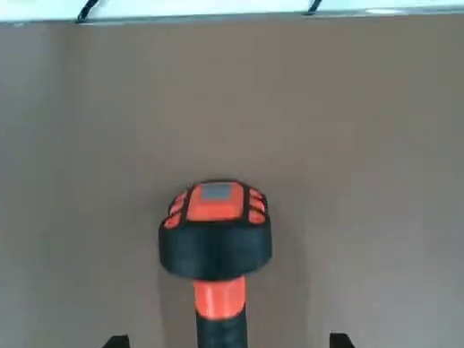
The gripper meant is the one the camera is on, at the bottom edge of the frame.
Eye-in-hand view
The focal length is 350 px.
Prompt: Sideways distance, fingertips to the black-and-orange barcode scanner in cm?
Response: left: 1.1

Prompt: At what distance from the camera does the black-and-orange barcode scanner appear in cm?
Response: 19.1

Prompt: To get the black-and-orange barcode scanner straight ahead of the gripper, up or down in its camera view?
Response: up

